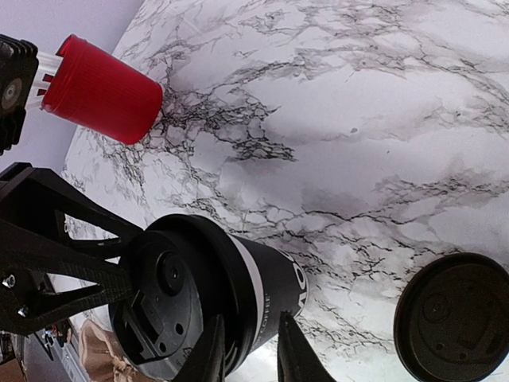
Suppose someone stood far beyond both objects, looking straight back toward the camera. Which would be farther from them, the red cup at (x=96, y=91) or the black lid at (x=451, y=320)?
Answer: the black lid
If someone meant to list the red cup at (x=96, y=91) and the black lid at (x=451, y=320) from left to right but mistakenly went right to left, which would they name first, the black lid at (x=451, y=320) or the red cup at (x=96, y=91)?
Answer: the black lid
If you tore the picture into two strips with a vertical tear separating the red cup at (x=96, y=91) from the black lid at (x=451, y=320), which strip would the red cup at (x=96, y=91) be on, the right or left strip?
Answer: left
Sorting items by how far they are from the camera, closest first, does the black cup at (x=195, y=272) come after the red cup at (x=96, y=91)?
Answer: no
